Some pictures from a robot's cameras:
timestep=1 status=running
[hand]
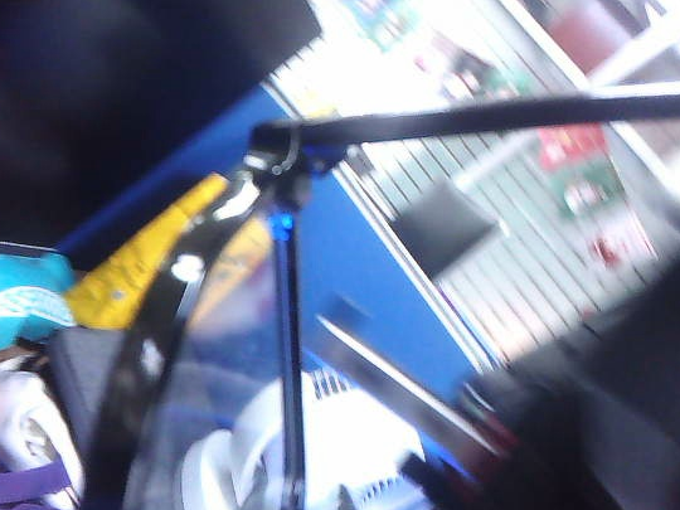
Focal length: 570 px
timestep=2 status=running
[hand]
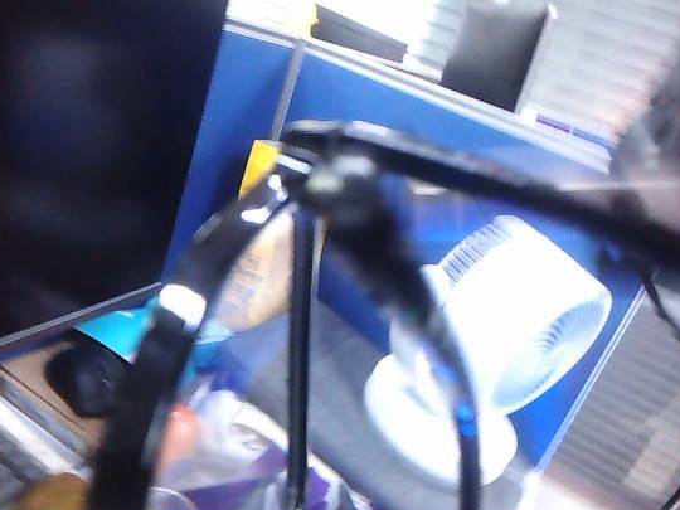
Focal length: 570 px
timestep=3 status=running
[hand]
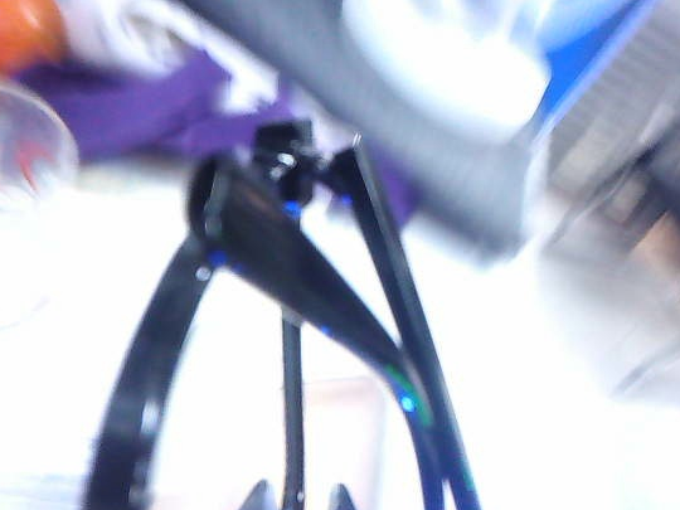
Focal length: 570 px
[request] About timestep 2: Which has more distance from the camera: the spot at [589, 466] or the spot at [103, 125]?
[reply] The spot at [589, 466].
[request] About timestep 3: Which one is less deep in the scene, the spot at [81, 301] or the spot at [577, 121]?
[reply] The spot at [81, 301].
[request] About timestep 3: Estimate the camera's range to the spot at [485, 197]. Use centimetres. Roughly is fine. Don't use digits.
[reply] Forty-four centimetres.
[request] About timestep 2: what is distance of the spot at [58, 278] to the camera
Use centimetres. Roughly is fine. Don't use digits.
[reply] Forty-eight centimetres.
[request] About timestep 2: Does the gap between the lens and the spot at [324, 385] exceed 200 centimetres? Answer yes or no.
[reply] No.
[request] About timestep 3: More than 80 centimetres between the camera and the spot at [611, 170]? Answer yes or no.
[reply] Yes.
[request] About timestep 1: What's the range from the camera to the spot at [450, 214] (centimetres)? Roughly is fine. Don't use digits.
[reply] Ninety-six centimetres.
